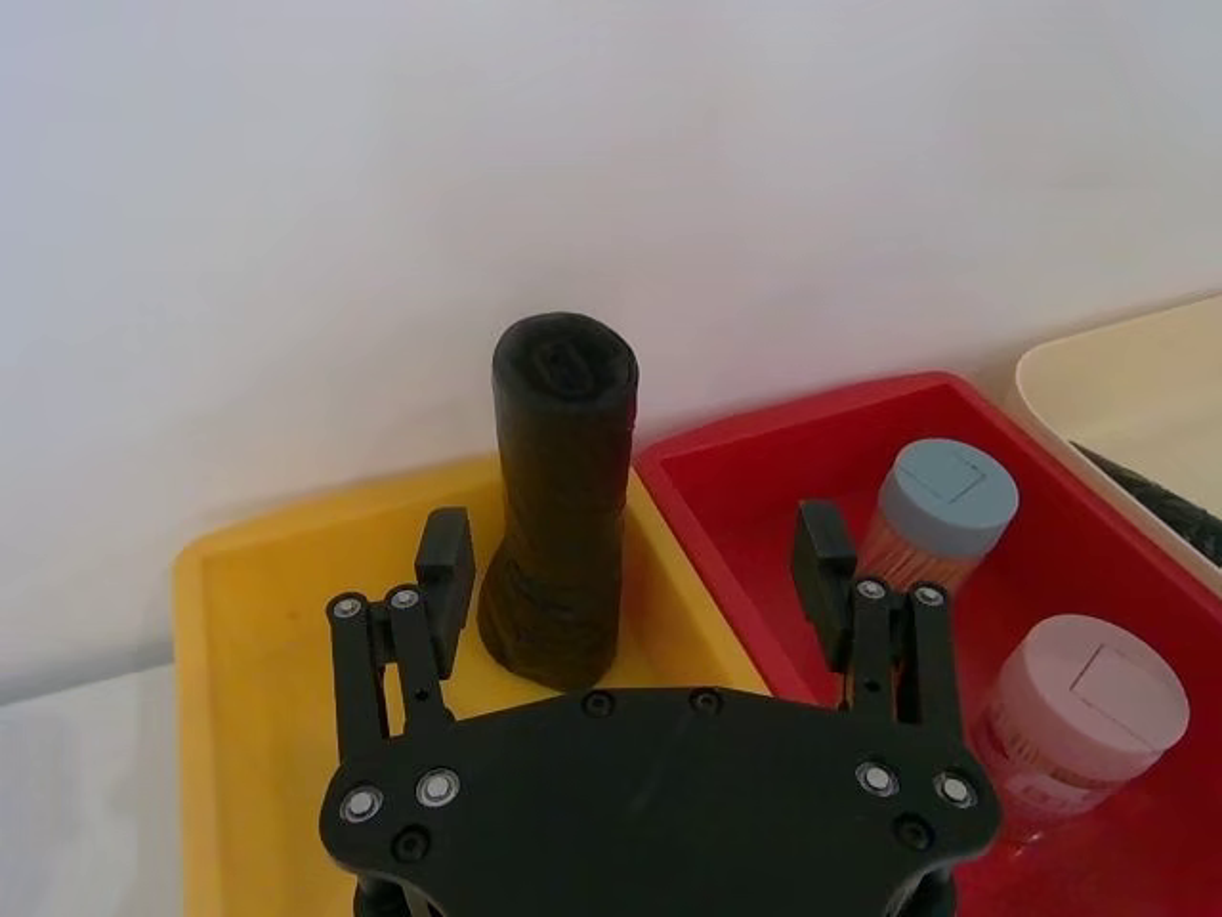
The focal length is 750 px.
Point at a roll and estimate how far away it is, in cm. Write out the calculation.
Location: (558, 497)
Edges: (503, 498), (625, 506)
Apparent span = sqrt((625 - 503)^2 + (506 - 498)^2) = 122 px
True span: about 4.0 cm
Depth = focal length * true span / apparent span = 750 * 4.0 / 122 = 24.6 cm
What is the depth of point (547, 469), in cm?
22.2
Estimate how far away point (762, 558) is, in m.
0.381
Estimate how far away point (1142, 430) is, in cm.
47.8
